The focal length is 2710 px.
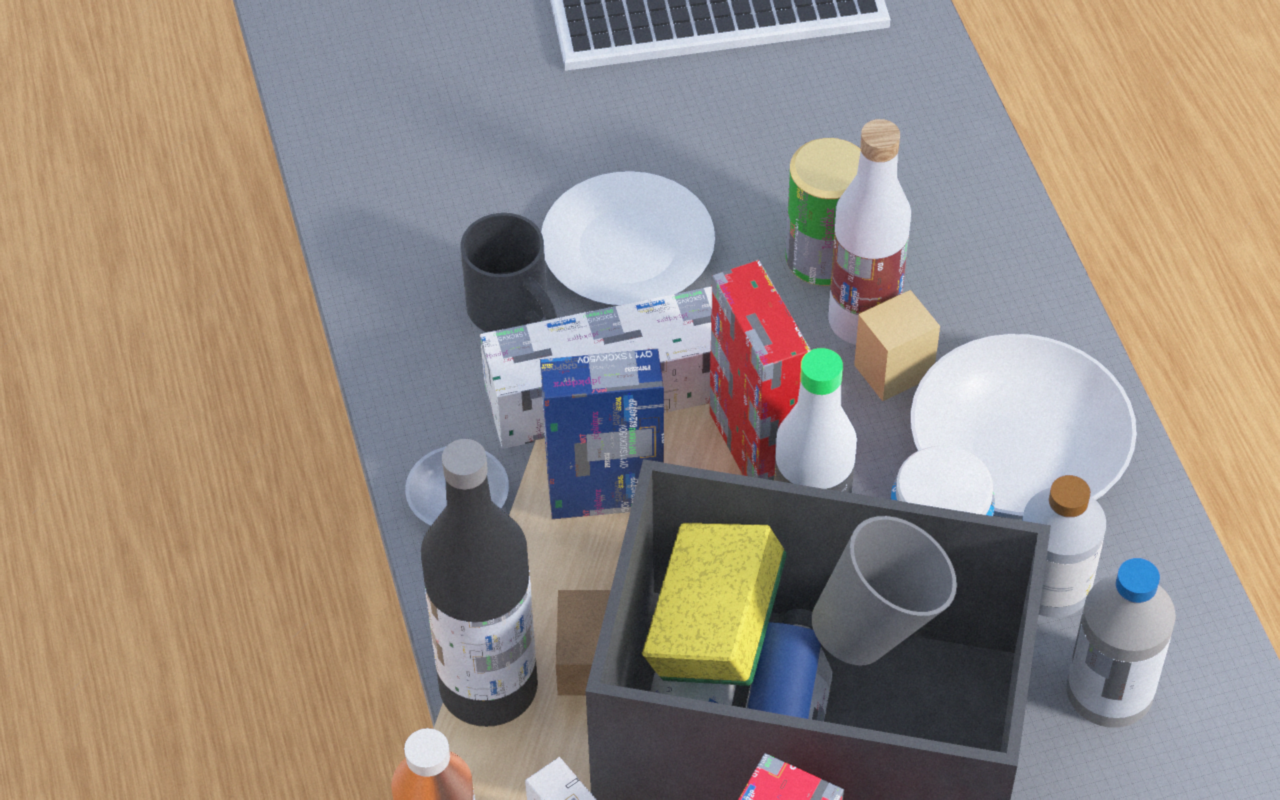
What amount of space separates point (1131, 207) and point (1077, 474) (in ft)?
3.728

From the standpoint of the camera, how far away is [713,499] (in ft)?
6.572

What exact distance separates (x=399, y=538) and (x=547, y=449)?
15.8 centimetres

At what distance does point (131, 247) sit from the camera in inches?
127.42

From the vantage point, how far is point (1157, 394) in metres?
3.092

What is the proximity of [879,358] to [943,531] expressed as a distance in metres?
0.265

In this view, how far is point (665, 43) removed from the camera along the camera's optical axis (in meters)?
2.463

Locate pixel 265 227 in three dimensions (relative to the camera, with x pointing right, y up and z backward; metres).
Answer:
(-0.449, 0.207, -3.253)

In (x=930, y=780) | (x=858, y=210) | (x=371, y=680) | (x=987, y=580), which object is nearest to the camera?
(x=930, y=780)

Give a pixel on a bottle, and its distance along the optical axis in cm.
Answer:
(869, 233), 215.9 cm

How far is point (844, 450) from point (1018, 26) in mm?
1538

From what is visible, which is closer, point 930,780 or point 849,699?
point 930,780

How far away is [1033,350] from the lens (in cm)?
222.4

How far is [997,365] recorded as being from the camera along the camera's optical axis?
2229 mm

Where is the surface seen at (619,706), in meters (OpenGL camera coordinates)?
(-0.014, -0.213, -1.886)

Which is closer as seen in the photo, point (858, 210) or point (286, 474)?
point (858, 210)

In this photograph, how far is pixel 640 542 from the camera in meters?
1.988

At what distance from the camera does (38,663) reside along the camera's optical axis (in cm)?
289.5
